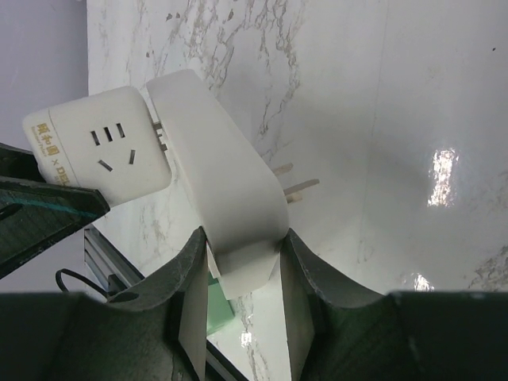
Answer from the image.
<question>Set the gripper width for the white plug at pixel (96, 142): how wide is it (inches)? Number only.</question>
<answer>2.2</answer>
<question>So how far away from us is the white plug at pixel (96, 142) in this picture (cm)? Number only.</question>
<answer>15.2</answer>
